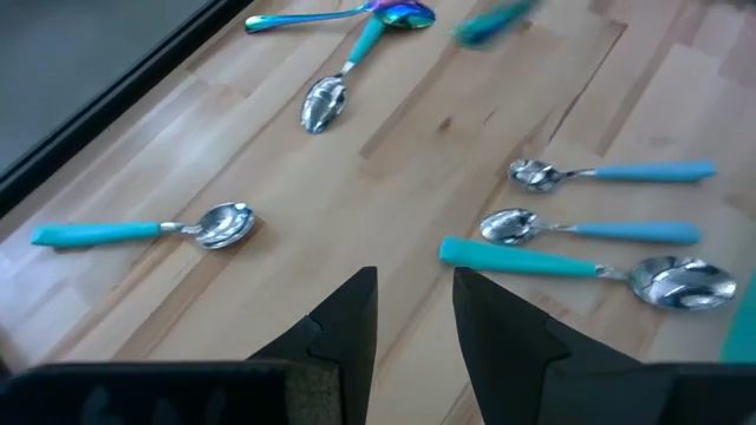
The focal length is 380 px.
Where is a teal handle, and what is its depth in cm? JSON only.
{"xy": [463, 253], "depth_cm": 28.4}
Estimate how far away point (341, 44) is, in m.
0.395
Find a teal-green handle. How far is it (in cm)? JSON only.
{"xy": [373, 30], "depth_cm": 38.7}
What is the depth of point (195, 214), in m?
0.330
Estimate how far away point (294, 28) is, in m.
0.410
